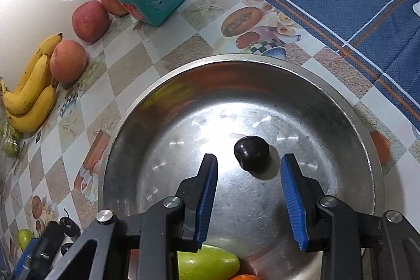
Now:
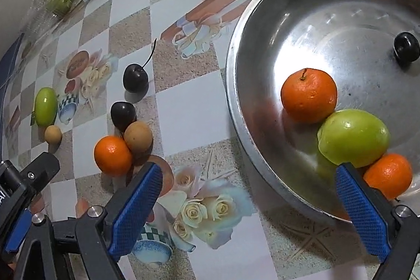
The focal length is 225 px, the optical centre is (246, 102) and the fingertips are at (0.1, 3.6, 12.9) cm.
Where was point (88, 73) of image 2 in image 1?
[45, 216]
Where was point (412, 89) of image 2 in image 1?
[268, 195]
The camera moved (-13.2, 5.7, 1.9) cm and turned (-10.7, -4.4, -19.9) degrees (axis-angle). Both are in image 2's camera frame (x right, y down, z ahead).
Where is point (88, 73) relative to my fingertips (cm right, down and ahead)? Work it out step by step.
Same point in image 1: (45, 216)
Lens distortion: too large to triangulate
Depth by eye ≈ 23.1 cm
Right of the camera ≈ -20.0 cm
Down from the camera ≈ -3.6 cm
Offset = (right, down, depth) − fingertips = (-20.0, -3.6, 23.1) − (0.1, 3.6, 12.9) = (-20.1, -7.2, 10.2) cm
Is that point where the fingertips would close? no
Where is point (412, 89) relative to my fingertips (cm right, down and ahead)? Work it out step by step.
Same point in image 1: (268, 195)
Lens distortion: too large to triangulate
Depth by eye ≈ 15.5 cm
Right of the camera ≈ 14.2 cm
Down from the camera ≈ -1.1 cm
Offset = (right, down, depth) − fingertips = (14.2, -1.1, 15.5) − (0.1, 3.6, 12.9) = (14.1, -4.7, 2.6) cm
Is that point where the fingertips would close? no
